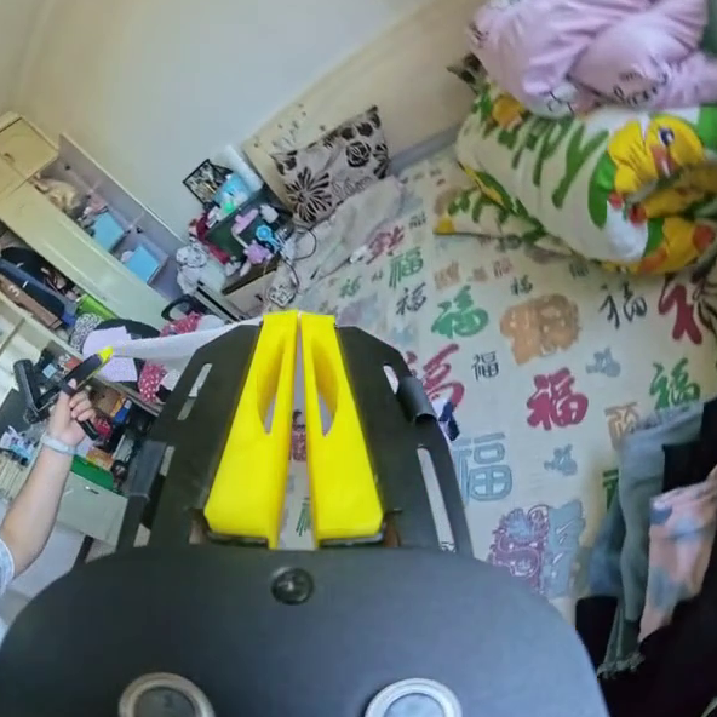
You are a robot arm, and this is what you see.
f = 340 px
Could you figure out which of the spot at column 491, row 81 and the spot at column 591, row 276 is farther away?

the spot at column 491, row 81

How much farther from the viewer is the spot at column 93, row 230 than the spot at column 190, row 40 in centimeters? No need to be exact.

about 90 centimetres

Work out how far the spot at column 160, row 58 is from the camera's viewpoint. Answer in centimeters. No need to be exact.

about 128 centimetres

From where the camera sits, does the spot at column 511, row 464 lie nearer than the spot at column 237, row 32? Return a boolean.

true

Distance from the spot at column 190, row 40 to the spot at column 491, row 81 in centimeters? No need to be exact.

about 165 centimetres

